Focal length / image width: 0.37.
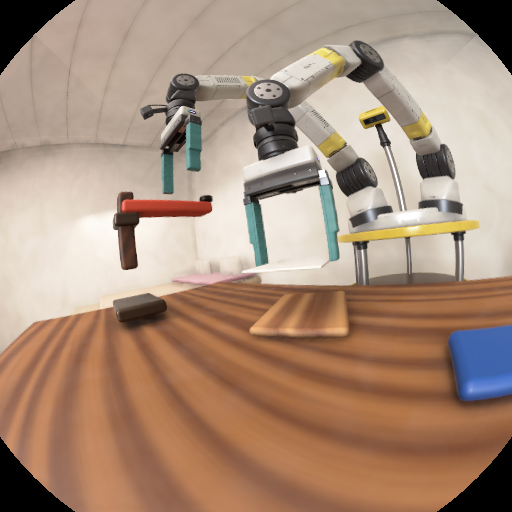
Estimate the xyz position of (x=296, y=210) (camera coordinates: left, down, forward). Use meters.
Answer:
(-0.363, -0.408, 1.634)

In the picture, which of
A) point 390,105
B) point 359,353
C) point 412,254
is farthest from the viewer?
point 412,254

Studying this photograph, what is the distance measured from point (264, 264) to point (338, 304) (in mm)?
126

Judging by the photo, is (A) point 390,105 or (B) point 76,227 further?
(B) point 76,227

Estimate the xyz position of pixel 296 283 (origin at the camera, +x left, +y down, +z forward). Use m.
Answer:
(-0.378, 0.257, 1.726)

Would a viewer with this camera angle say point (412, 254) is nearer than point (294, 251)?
Yes

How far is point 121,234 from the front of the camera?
0.30 m

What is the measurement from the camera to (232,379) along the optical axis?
136mm

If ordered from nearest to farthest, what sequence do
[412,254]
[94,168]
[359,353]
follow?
1. [359,353]
2. [412,254]
3. [94,168]

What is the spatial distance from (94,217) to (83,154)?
0.97m

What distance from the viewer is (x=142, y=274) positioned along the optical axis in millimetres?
2227

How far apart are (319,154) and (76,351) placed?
1.78 m

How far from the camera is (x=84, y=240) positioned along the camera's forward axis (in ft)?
5.42

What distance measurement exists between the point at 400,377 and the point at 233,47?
6.960 ft

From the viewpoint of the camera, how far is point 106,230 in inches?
74.00

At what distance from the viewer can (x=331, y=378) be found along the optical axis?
0.385 ft

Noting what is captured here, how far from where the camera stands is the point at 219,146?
7.451ft

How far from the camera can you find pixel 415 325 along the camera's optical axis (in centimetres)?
14.9

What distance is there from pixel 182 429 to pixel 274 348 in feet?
0.41

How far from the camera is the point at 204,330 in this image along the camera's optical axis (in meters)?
0.25

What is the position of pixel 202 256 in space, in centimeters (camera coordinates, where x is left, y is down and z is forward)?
(81.7, 0.8, 280.8)

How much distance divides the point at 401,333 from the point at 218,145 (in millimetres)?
2765

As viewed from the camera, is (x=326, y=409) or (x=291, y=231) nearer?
(x=326, y=409)
